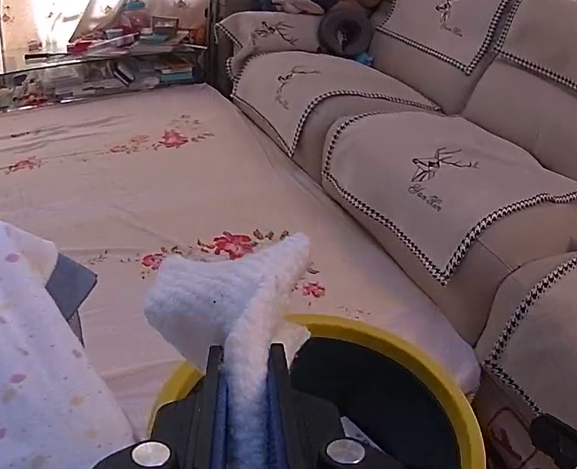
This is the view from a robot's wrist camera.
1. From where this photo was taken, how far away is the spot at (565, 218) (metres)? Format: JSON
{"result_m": 1.021}
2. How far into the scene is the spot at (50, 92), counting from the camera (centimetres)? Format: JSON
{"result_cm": 203.9}
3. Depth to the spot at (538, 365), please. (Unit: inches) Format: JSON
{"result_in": 30.6}
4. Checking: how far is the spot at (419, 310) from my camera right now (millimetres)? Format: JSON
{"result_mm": 1095}
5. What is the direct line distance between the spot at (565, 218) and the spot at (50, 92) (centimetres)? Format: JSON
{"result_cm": 220.9}
